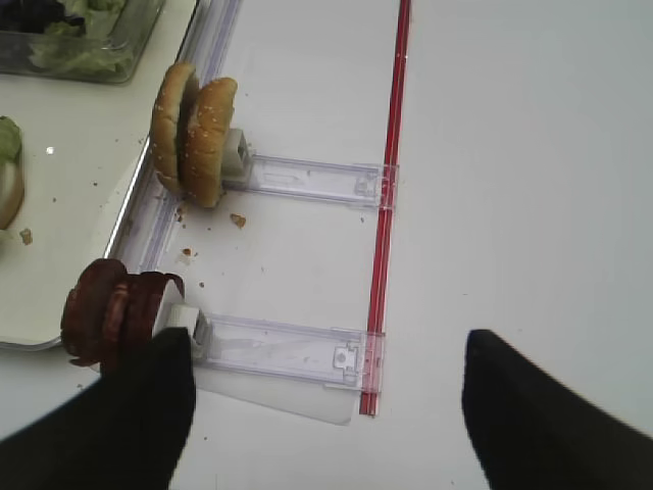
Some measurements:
Are my finger tips less than 40 cm off from the meat patties at pixel (107, 311)?
A. Yes
B. No
=> A
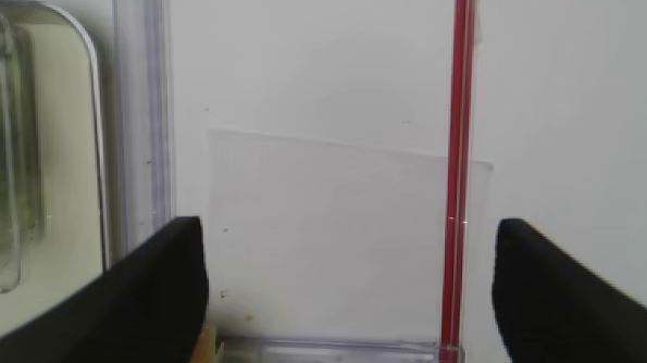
Are my finger tips less than 13 cm off from the red strip at pixel (462, 141)?
A. Yes
B. No
=> B
